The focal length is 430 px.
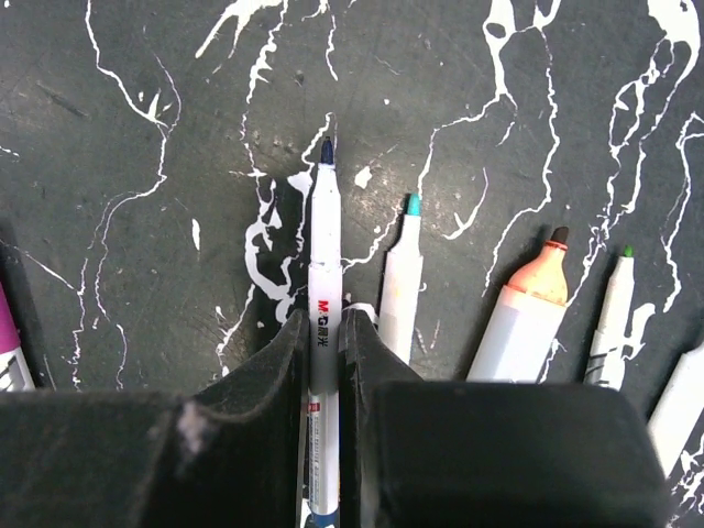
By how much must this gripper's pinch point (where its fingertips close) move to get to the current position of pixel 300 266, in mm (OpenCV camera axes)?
(-10, -17, 1)

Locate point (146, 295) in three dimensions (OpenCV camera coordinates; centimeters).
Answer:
(-7.0, 0.9, 14.7)

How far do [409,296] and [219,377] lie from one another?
74mm

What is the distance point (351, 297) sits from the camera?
154 mm

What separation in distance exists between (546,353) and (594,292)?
0.110ft

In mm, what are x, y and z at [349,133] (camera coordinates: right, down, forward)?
(-1, -45, 144)

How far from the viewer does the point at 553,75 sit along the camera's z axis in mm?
148

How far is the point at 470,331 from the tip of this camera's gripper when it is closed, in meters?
0.054

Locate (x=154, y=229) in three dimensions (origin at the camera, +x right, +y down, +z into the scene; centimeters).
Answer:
(-6.6, -1.3, 14.3)

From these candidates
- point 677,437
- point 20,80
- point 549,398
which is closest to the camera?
point 549,398

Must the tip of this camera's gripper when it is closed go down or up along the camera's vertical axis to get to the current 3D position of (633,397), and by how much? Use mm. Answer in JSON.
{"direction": "down", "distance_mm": 36}

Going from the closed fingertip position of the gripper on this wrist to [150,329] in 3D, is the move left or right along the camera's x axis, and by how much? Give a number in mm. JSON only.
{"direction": "left", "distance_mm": 62}

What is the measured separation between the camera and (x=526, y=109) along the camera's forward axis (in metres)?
0.149

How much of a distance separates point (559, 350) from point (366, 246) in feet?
0.283

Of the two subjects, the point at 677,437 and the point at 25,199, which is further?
the point at 677,437

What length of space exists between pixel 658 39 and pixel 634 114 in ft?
0.085

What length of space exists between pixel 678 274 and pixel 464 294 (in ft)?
0.283

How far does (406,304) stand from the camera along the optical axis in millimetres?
148

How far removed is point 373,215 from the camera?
0.150m

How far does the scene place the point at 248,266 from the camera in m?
0.149

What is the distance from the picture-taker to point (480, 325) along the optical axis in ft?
0.529

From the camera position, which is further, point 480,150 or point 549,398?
point 480,150

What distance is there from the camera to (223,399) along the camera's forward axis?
73 mm

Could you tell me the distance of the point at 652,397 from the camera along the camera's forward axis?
0.175 meters

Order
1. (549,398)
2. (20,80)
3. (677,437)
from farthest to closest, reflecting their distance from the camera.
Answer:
(677,437) → (20,80) → (549,398)

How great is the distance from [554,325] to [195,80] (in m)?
0.144
